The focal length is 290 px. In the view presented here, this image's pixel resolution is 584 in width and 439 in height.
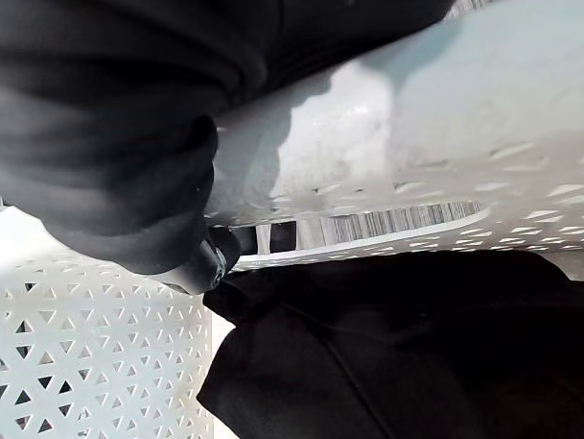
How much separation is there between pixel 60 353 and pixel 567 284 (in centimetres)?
26.5

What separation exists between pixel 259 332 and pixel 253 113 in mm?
153

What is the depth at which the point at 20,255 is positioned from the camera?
11.3 cm

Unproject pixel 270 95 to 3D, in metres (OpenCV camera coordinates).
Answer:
(-0.005, -0.027, 0.064)

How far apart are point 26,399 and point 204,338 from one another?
12.5 cm

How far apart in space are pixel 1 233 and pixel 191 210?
0.11 metres

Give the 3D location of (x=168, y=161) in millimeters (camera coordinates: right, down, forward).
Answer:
(-21, -10, 49)

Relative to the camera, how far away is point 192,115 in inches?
1.87

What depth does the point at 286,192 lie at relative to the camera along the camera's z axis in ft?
0.24

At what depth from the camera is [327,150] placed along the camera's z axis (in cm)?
6.4

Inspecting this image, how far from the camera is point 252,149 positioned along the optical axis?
68mm

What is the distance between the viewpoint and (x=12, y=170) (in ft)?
0.13

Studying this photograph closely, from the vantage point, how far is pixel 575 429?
0.12 m

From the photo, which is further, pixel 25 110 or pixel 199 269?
pixel 199 269

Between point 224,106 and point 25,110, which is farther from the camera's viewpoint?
point 224,106

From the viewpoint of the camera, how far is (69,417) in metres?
0.14

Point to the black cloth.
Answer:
(385, 363)

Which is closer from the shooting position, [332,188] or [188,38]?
[188,38]
